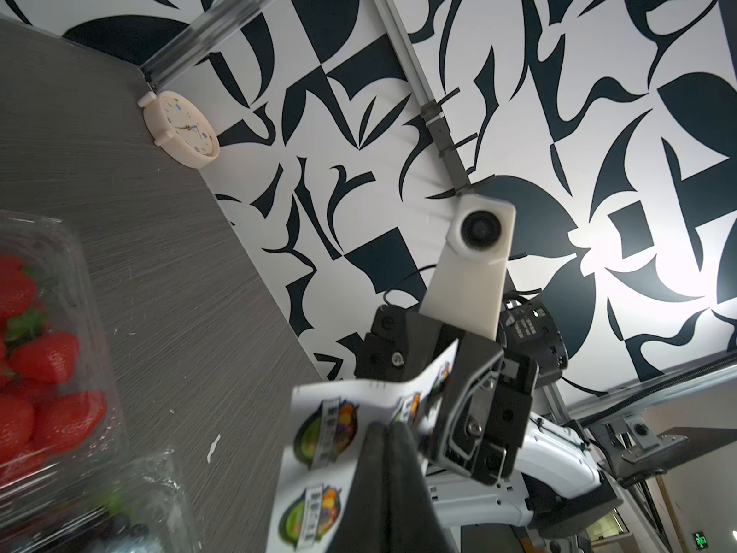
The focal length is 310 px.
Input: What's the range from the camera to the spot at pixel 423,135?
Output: 595 mm
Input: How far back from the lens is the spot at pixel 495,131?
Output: 566 mm
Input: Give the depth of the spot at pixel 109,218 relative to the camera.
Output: 412 mm
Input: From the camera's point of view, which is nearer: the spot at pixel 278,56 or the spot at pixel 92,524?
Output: The spot at pixel 92,524
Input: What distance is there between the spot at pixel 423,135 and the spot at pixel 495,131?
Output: 135 mm
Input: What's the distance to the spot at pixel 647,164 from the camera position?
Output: 534 mm
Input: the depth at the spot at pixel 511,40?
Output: 521 mm
